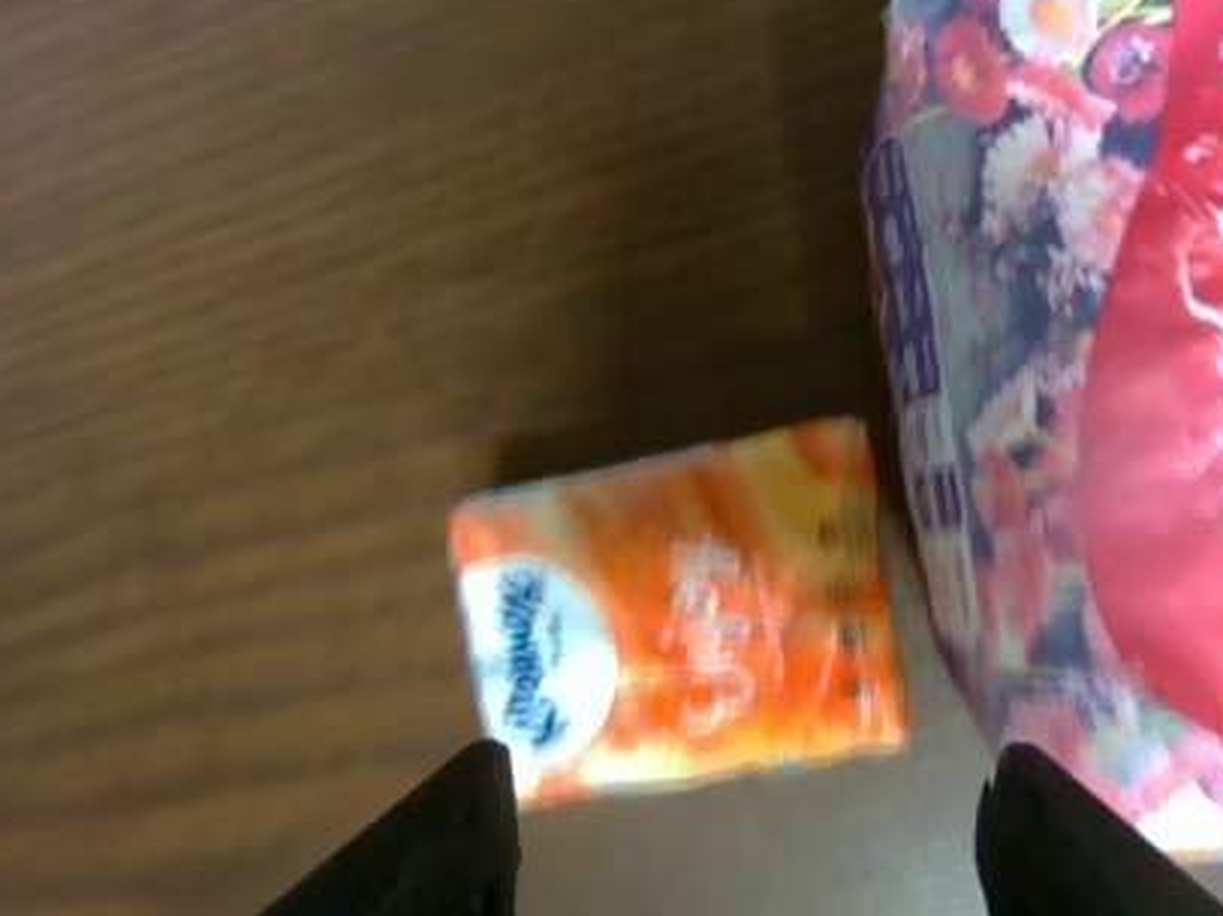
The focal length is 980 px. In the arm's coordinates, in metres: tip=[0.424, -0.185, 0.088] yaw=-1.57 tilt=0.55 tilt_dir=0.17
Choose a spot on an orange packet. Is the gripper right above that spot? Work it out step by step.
Orange packet: pixel (685, 661)
Going straight down, the gripper lands at: (776, 691)
Error right in the picture ≈ -0.015 m
Error up in the picture ≈ 0.005 m
Picture right, in the arm's axes = (cos(yaw), sin(yaw)) = (cos(-1.57), sin(-1.57)) = (0.001, -1.000)
Picture up, in the arm's axes = (-sin(yaw), cos(yaw)) = (1.000, 0.001)
Move = error right × picture right + error up × picture up = -0.015 × (0.001, -1.000) + 0.005 × (1.000, 0.001) = (0.005, 0.015) m
Target = tip + move = (0.424, -0.185) + (0.005, 0.015) = (0.429, -0.170) m
Distance to move = √(0.005² + 0.015²) = 0.016 m
Lined up (within 0.02 m)? 0.016 < 0.02, so yes
